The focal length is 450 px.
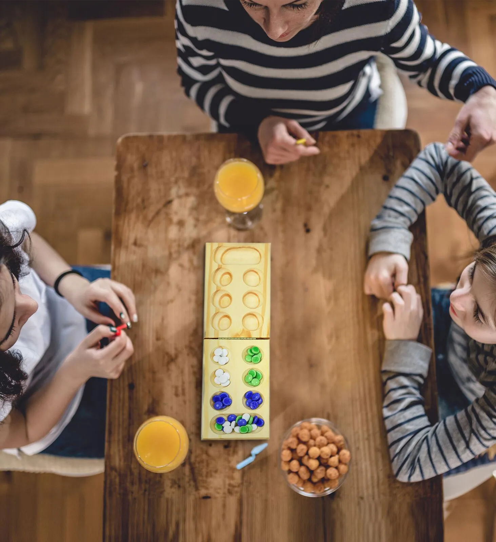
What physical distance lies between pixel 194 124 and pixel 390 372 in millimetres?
1327

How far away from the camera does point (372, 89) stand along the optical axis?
4.03 ft

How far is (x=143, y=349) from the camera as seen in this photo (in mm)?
979

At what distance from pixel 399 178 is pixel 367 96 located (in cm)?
34

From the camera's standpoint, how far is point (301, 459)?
34.8 inches

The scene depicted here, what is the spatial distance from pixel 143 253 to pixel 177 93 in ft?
3.61

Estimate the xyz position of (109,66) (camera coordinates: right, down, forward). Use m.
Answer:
(-0.58, -0.85, 1.89)

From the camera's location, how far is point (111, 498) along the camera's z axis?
0.92 m

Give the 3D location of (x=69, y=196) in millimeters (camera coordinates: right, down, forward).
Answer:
(-722, -300, 1831)

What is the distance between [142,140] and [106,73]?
104 cm

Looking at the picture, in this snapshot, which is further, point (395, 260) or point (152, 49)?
point (152, 49)

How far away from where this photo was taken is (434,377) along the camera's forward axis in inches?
37.4

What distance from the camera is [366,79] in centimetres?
119

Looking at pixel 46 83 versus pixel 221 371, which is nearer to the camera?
pixel 221 371

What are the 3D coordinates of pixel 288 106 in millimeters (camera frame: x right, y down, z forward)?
(99, -402, 1106)

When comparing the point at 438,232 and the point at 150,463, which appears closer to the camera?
the point at 150,463

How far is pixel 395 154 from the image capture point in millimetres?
1043

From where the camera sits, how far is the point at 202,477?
92 cm

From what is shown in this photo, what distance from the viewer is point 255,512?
0.91 m

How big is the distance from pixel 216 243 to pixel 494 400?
637 millimetres

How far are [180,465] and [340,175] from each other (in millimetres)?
717
